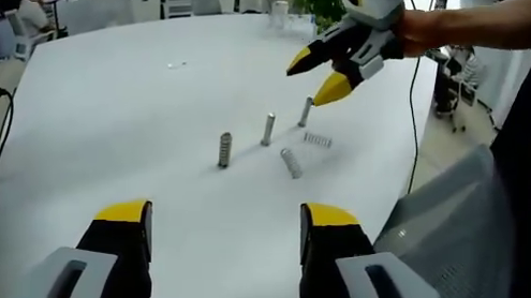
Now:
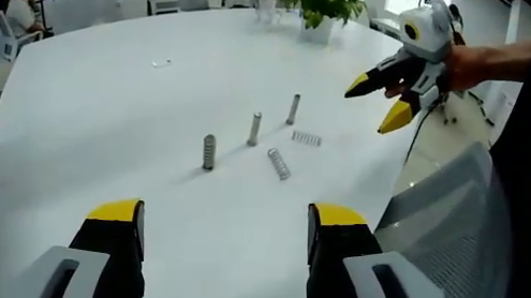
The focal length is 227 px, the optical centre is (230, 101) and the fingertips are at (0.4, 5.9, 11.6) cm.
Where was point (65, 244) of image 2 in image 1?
[73, 245]
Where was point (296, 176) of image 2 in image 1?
[308, 176]
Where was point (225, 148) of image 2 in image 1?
[240, 147]
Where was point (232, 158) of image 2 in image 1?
[246, 156]
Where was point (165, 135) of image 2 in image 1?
[180, 134]
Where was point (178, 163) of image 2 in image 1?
[193, 161]
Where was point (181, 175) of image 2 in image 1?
[196, 172]
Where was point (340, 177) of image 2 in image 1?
[349, 177]
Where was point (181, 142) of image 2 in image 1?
[195, 141]
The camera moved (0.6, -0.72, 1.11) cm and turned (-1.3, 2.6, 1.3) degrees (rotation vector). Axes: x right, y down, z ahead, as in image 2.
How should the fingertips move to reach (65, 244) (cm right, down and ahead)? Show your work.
Match in image 1: (73, 245)
Lens distortion: too large to triangulate
Estimated depth ≈ 16.8 cm
Right of the camera ≈ -18.8 cm
Down from the camera ≈ 16.3 cm
Offset = (right, down, depth) - fingertips = (-18.8, 16.3, 16.8) - (0.4, 5.9, 11.6) = (-19.2, 10.4, 5.2) cm
If I closed now, would that point be between the fingertips? no
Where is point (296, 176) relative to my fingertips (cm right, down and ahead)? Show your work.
Match in image 1: (308, 176)
Lens distortion: small
Without the rotation = (308, 176) rotated by (1.3, -2.6, -1.3) degrees = (298, 168)
Parallax in y = 168 - 176 = -8 px, too small to triangulate
Estimated depth ≈ 30.3 cm
Right of the camera ≈ 9.4 cm
Down from the camera ≈ 10.8 cm
Offset = (right, down, depth) - fingertips = (9.4, 10.8, 30.3) - (0.4, 5.9, 11.6) = (9.0, 4.9, 18.7) cm
If I closed now, would that point be between the fingertips? no
